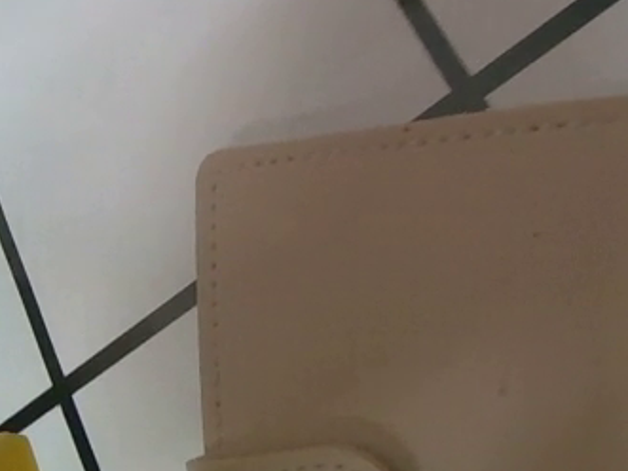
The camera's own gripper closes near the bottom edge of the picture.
> Right or left: which way to slide the gripper toward the card holder @ (505, 337)?
right
> how far ahead of the gripper tips is the card holder @ (505, 337) along its axis
[inches] Number only.
0.2
> How far should the fingers shift up or down, in the wrist frame, to be in line with the card holder @ (505, 337)? [inches] Number only. Positive means up.
0.6
